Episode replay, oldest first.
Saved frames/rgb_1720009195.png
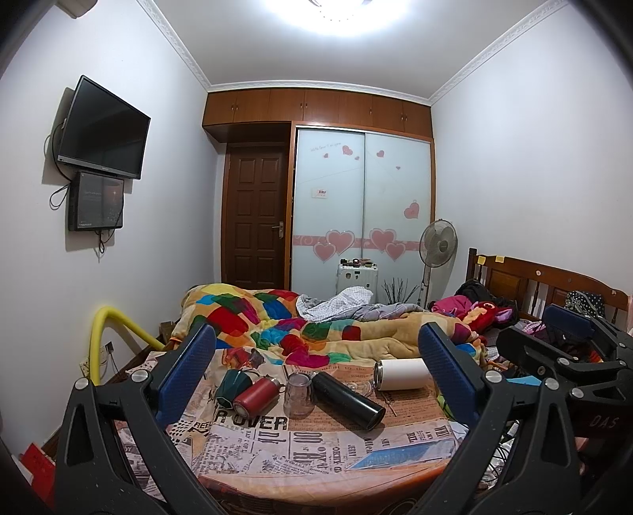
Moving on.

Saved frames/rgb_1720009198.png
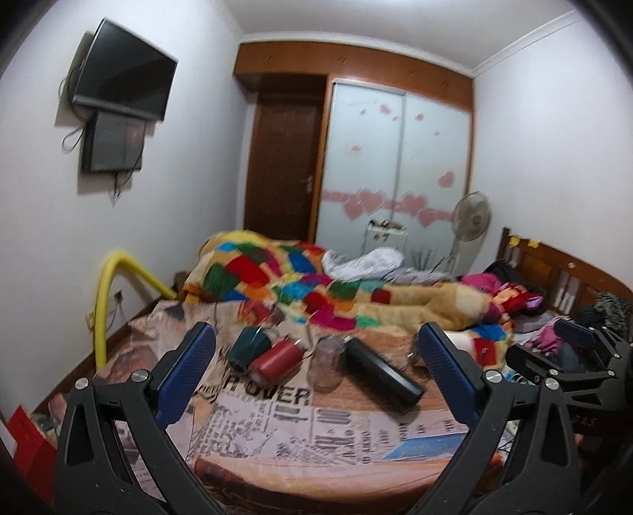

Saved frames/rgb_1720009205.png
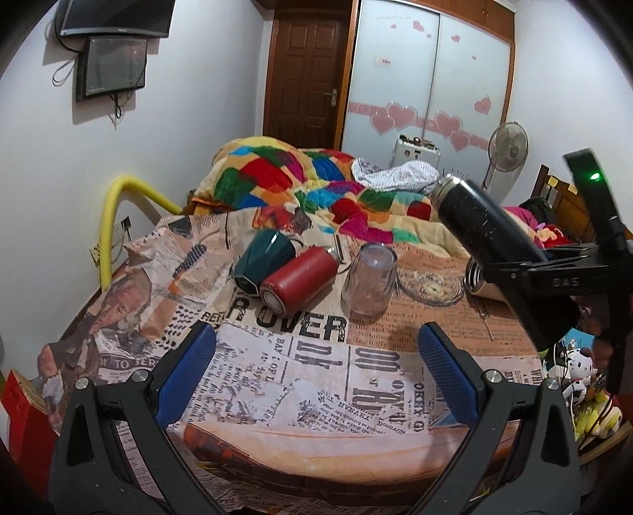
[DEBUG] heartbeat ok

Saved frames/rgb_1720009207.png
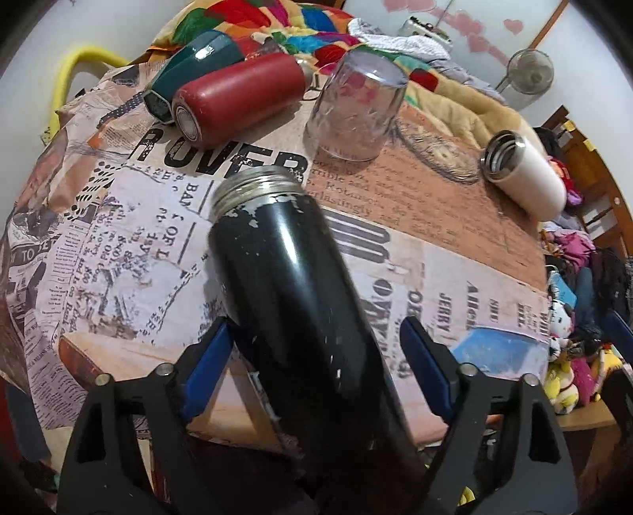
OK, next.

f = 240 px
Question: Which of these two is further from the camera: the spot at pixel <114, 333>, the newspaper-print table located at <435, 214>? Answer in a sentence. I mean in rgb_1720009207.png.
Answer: Of the spot at pixel <114, 333> and the newspaper-print table located at <435, 214>, the one farther from the camera is the newspaper-print table located at <435, 214>.

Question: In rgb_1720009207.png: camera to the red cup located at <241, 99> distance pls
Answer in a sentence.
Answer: The distance from the camera to the red cup located at <241, 99> is 0.5 feet.

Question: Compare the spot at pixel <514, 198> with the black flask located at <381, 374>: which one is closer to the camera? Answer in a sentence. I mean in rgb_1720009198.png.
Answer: Of the black flask located at <381, 374> and the spot at pixel <514, 198>, the one nearer the lens is the black flask located at <381, 374>.

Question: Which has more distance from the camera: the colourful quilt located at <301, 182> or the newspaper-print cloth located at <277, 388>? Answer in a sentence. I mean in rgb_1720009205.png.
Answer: Comparing how far the newspaper-print cloth located at <277, 388> and the colourful quilt located at <301, 182> are from the camera, the farther is the colourful quilt.

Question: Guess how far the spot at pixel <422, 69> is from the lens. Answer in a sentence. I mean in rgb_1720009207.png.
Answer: The range from the camera to the spot at pixel <422, 69> is 1.6 feet.

